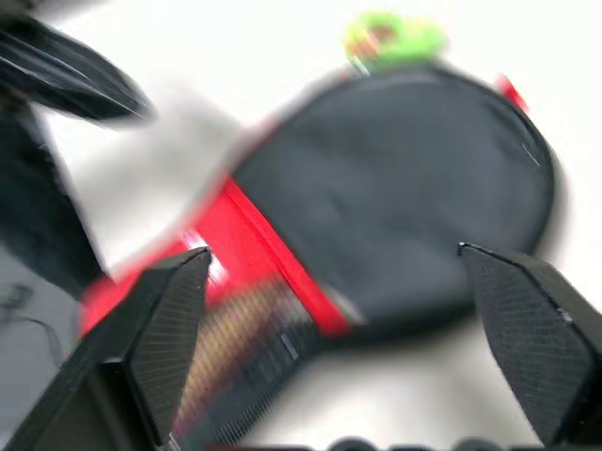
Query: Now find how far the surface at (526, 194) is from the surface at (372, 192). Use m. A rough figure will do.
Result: 0.08 meters
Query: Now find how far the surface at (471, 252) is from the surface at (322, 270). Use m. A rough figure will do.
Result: 0.10 meters
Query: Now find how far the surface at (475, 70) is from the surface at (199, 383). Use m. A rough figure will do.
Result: 0.25 meters
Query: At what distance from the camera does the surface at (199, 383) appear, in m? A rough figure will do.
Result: 0.17 meters
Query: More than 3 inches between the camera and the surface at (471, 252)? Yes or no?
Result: yes
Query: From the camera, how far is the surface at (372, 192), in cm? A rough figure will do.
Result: 21 centimeters
